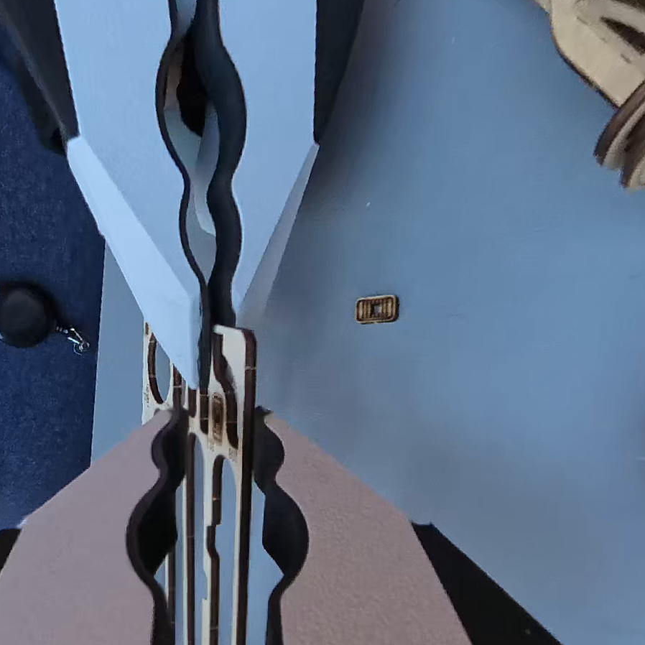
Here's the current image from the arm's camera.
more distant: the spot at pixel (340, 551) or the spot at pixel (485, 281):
the spot at pixel (485, 281)
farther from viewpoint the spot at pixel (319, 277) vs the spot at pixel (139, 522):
the spot at pixel (319, 277)
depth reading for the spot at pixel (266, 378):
0.207 m
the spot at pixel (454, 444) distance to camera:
0.172 m
